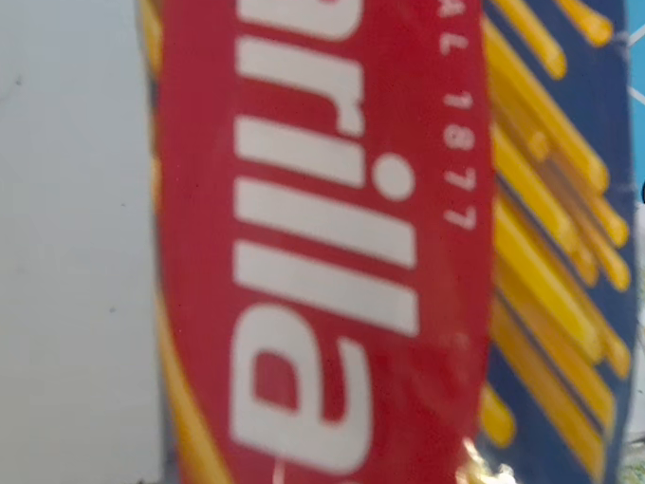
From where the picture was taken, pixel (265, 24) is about 6.4 cm away.
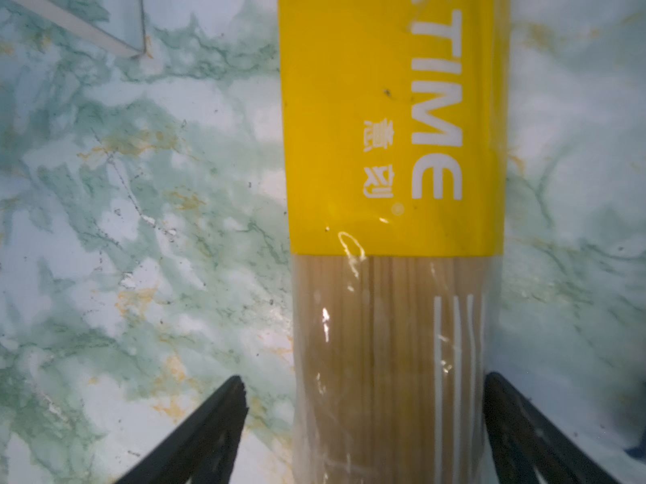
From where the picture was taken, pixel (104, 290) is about 18.0 cm away.
